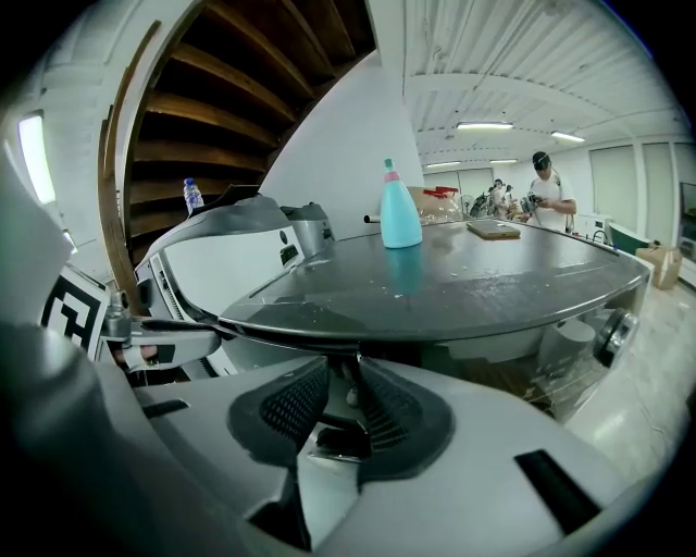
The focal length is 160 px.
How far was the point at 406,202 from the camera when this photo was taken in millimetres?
290

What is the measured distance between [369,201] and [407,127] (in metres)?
0.815

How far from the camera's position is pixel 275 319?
14.2 cm

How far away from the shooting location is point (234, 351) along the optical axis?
0.159 m

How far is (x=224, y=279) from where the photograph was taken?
0.385 meters

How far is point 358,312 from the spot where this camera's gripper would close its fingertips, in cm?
4.2

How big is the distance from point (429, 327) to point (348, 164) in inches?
63.20

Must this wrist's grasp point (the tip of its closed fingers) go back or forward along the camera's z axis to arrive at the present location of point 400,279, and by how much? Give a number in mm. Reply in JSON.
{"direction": "forward", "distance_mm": 55}

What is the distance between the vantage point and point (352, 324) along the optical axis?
0.125m

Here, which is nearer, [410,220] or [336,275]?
[336,275]

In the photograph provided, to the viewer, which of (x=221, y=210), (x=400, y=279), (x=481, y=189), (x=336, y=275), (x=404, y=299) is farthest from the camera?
(x=481, y=189)

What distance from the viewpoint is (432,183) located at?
184.83 inches

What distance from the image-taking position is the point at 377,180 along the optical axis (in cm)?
134.5

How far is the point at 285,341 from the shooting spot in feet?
0.430

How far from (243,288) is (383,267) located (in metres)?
0.394

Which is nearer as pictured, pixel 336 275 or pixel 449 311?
pixel 449 311

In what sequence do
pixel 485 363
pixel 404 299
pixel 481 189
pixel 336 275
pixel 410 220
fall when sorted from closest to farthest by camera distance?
1. pixel 485 363
2. pixel 404 299
3. pixel 336 275
4. pixel 410 220
5. pixel 481 189

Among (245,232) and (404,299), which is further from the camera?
(245,232)

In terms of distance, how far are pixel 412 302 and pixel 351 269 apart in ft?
0.362

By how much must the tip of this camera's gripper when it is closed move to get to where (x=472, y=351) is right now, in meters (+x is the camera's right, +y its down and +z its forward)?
(0.086, -0.006, -0.023)

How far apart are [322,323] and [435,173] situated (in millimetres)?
6373

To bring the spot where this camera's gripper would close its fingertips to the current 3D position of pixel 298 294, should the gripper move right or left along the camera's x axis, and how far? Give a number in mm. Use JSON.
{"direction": "left", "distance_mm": 46}

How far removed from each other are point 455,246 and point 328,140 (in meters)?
1.584

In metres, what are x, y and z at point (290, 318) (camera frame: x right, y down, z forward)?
(-0.050, 0.036, 0.139)

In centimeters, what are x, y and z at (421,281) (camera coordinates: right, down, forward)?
(7.5, 0.4, 15.8)

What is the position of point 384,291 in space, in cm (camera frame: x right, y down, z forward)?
(3.6, 1.4, 15.8)

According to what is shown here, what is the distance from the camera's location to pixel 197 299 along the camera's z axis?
0.376 m
